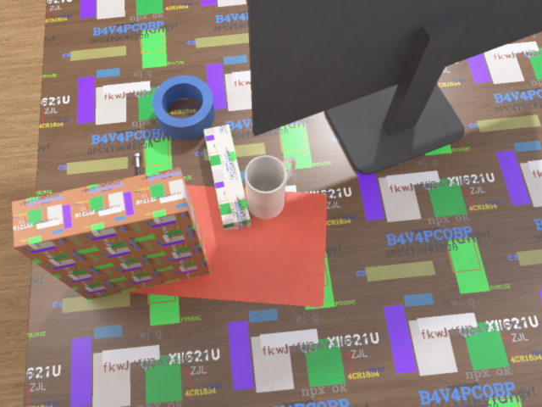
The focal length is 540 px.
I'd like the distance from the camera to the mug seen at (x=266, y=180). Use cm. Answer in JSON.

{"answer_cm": 94.3}

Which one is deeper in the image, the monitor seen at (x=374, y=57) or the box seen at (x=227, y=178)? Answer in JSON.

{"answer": "box"}

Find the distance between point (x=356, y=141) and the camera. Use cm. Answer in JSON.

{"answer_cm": 99.4}

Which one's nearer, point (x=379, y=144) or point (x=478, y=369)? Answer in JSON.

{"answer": "point (x=478, y=369)"}

